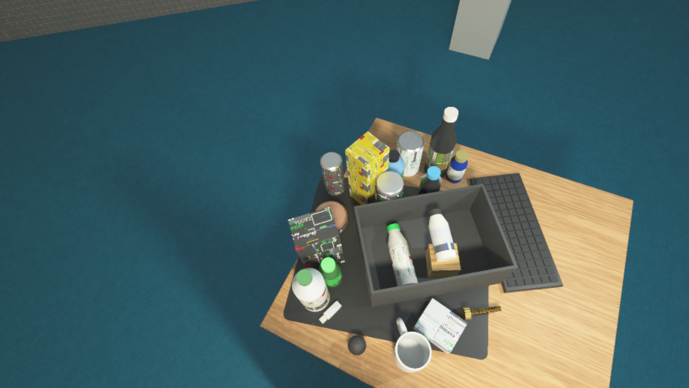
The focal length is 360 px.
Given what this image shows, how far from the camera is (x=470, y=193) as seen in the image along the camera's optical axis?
84.4 centimetres

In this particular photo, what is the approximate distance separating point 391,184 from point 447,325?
0.33 m

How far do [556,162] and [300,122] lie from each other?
1547mm

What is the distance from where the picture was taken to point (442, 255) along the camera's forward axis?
0.76 metres

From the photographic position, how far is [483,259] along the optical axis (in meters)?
0.86

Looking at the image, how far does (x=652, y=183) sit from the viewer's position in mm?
1960

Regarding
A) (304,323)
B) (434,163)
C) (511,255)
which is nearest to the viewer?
(511,255)

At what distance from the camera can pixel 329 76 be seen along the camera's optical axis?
2516mm

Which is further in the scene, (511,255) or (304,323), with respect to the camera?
(304,323)

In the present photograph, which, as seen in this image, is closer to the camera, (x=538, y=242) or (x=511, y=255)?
(x=511, y=255)

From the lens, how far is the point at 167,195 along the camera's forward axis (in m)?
2.13

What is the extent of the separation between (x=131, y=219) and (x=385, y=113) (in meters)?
1.64

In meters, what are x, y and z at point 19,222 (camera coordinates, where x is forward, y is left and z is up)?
(2.105, 1.896, -0.168)

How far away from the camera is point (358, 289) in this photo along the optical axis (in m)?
0.84

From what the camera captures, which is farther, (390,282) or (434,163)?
(434,163)

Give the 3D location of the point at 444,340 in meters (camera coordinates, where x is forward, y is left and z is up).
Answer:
(0.754, -0.208, -0.306)

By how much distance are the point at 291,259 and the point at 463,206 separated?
46.59 inches

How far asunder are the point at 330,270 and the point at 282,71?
211.6cm

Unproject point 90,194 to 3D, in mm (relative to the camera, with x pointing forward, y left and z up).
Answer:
(2169, 1528, -2)

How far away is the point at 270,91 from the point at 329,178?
179.3 centimetres

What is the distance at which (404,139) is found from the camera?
89.5cm

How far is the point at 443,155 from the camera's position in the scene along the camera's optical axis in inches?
34.72

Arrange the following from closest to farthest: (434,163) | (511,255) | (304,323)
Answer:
(511,255) → (304,323) → (434,163)
